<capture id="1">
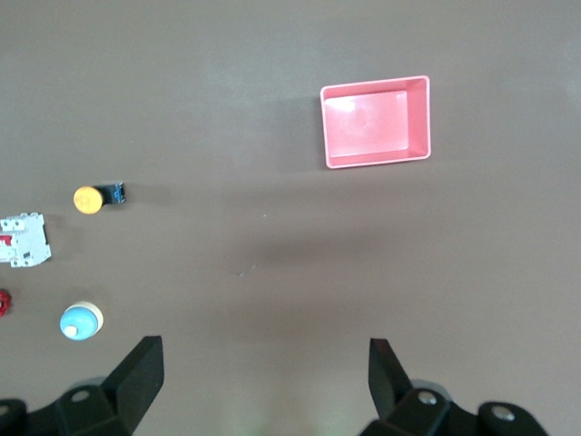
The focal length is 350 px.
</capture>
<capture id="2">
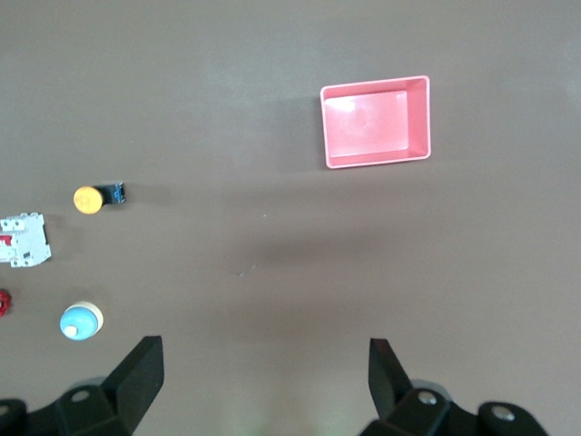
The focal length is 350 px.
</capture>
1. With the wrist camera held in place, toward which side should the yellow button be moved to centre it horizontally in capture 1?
Right
